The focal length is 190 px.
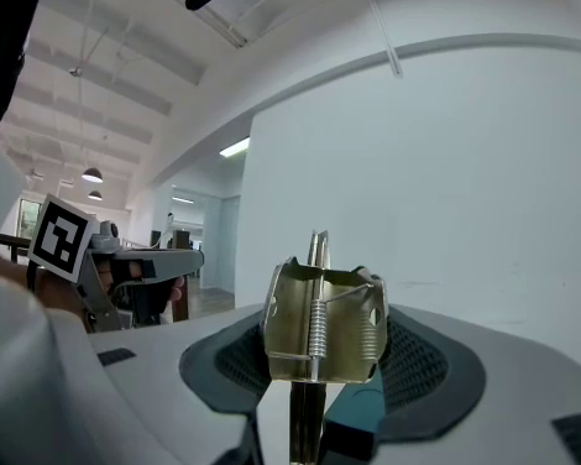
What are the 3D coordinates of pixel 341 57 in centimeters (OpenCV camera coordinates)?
(24.0, -97.9, 75.7)

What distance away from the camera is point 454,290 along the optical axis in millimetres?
463

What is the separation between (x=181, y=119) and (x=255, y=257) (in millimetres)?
2764

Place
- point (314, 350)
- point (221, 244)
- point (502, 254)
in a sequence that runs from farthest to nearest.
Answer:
point (221, 244)
point (502, 254)
point (314, 350)

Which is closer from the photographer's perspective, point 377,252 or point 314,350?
point 314,350

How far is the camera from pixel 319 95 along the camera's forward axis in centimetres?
88.9

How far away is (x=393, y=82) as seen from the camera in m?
0.618

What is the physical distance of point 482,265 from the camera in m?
0.406

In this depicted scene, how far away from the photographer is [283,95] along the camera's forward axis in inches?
41.35

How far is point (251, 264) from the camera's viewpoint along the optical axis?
109.5cm

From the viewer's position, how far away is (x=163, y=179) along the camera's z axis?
300.2cm

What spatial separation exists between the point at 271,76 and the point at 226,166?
3270mm

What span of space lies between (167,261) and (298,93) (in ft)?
3.991

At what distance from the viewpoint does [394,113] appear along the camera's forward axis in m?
0.618

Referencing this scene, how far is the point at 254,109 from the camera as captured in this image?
1.220 metres

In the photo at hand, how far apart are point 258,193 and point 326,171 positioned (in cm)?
45.9

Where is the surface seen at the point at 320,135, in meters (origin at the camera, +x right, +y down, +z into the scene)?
(0.140, -0.491, 0.858)

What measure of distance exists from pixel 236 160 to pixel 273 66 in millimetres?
2814

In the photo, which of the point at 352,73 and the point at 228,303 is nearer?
the point at 352,73

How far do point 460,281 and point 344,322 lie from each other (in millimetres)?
642

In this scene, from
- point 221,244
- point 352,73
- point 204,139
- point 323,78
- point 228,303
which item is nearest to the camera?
point 352,73

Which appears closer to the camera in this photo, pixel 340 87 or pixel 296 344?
pixel 296 344

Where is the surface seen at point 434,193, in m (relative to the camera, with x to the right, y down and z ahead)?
(0.500, -0.130, 0.519)
